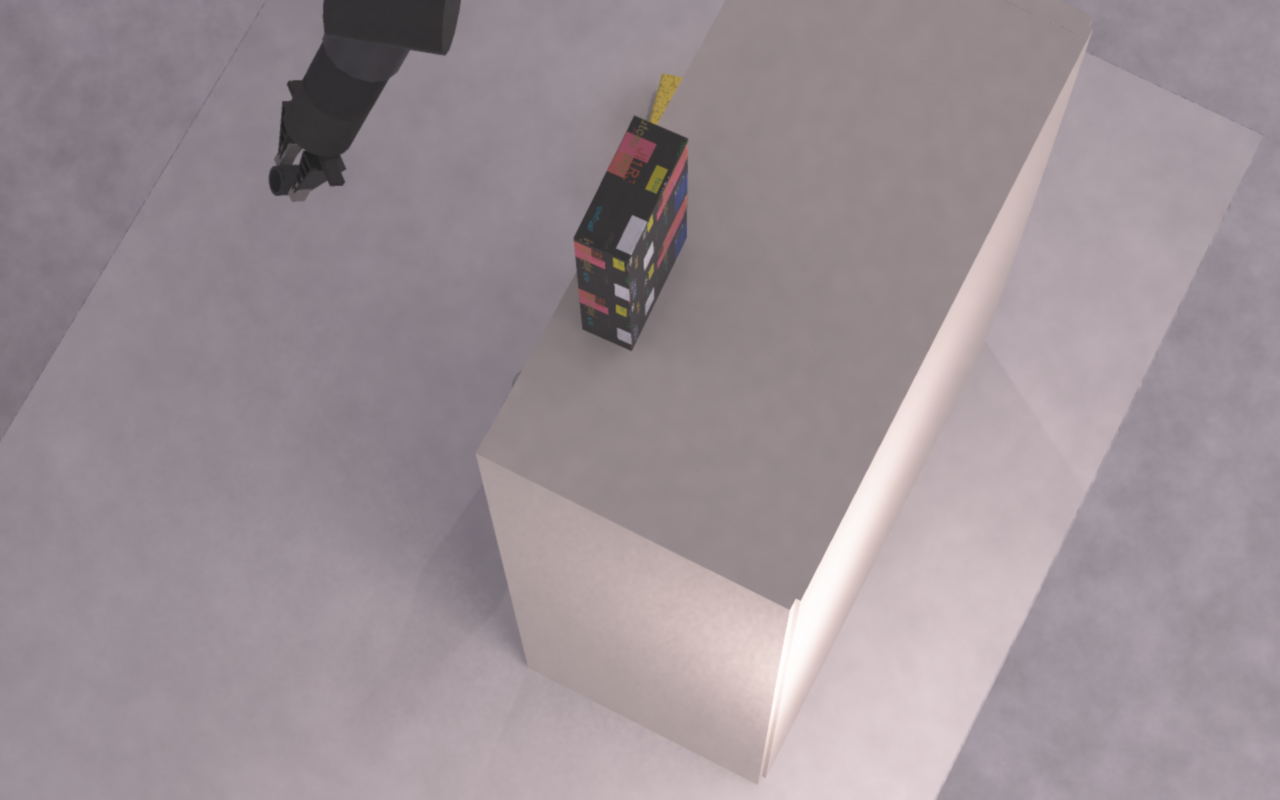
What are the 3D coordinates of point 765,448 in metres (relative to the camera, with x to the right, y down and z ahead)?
(0.083, 0.032, 1.945)

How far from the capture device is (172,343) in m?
2.750

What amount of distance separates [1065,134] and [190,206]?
0.834 meters

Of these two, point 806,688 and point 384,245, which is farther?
point 384,245

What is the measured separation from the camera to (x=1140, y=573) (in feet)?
11.287

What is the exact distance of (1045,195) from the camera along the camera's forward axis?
2.782 metres

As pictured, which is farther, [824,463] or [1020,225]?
[1020,225]

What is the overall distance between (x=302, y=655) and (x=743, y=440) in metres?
0.837

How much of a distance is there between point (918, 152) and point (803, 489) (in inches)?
9.85

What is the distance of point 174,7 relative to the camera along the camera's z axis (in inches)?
143.82

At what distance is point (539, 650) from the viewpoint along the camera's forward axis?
254.2 centimetres

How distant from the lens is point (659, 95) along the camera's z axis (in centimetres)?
277.1

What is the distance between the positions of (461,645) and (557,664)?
137mm

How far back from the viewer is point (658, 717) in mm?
2558

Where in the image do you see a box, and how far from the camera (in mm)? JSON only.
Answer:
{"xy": [632, 232], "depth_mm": 1790}

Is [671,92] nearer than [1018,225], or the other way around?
[1018,225]

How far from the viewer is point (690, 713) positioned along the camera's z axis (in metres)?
2.459

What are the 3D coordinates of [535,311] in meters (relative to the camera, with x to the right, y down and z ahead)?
(-0.098, -0.083, 2.755)
